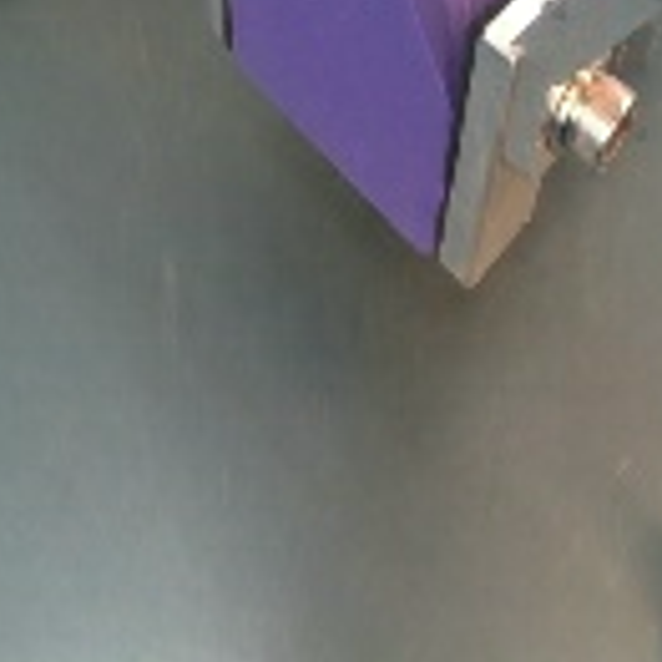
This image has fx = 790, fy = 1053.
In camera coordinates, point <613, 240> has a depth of 18 cm.
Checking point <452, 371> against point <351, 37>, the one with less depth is point <351, 37>.
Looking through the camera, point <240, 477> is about 16 cm away.
